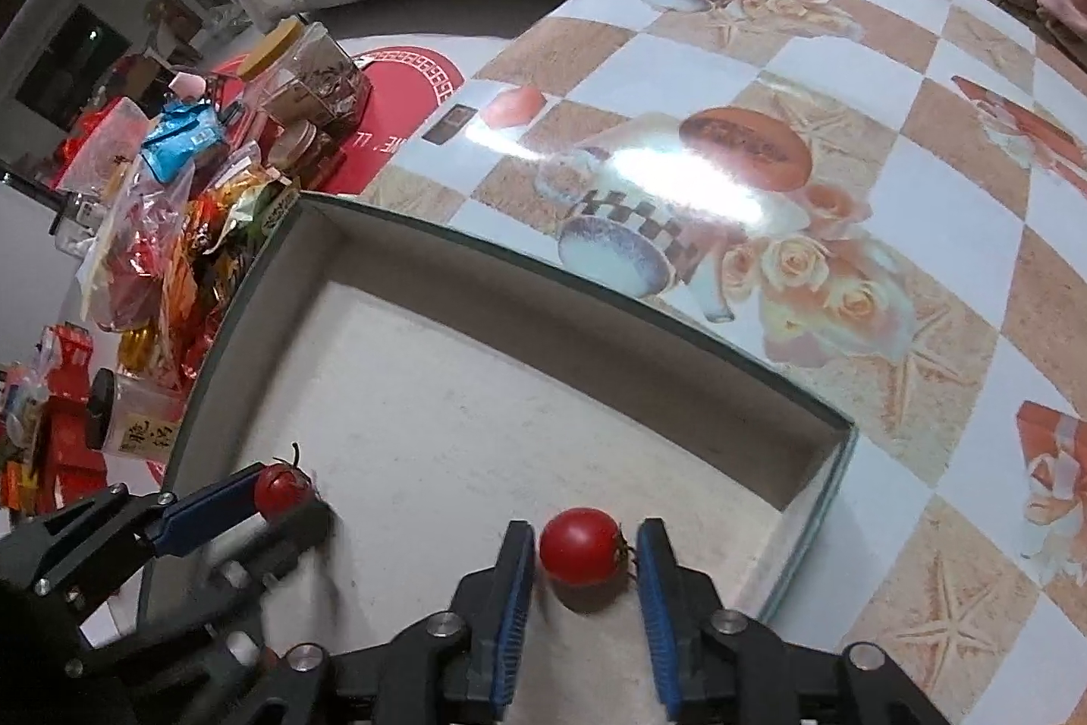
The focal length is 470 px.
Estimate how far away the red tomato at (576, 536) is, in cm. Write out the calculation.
Physical size ~ 2.1 cm
Edges: (566, 510), (596, 584)
Apparent size = sqrt((596 - 566)**2 + (584 - 510)**2) = 80 px
Depth = focal length * physical size / apparent size = 470 * 2.1 / 80 = 12.3 cm
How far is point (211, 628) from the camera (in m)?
0.085
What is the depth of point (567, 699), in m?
0.124
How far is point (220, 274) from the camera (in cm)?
40.4
